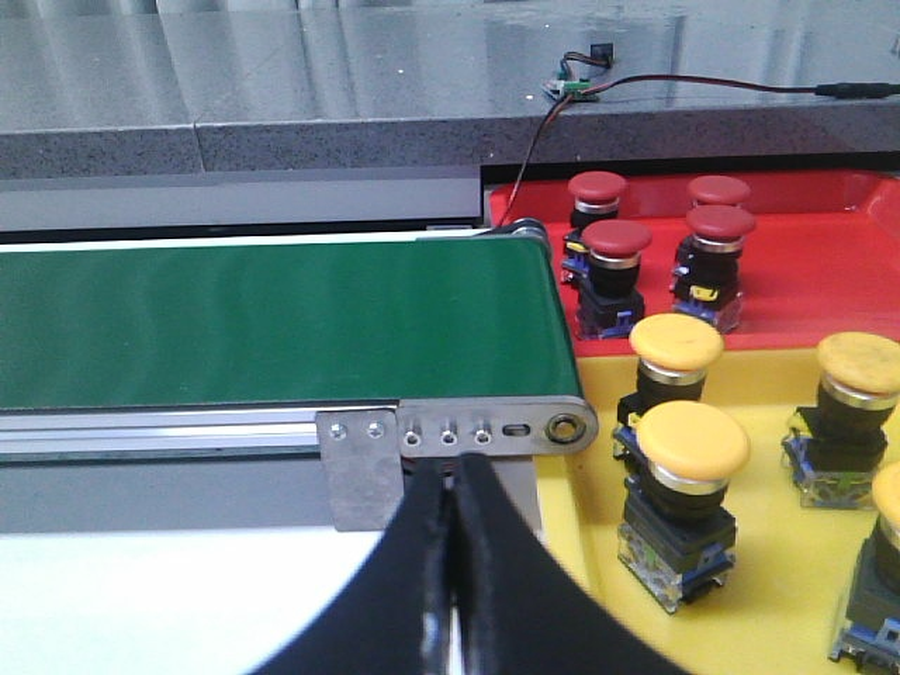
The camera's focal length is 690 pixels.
Q: If the red button at pixel <608, 238> were in the middle of the frame, which direction, left or right, would the camera turn to put the metal bracket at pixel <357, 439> there instead?
A: left
Q: Would a gripper moving from the metal bracket to the red button at pixel <608, 238> need to go rightward in the frame?
A: yes
Q: After flipping this image so left swaps with right, is the red tray at pixel <820, 260> on the right or left?
A: left
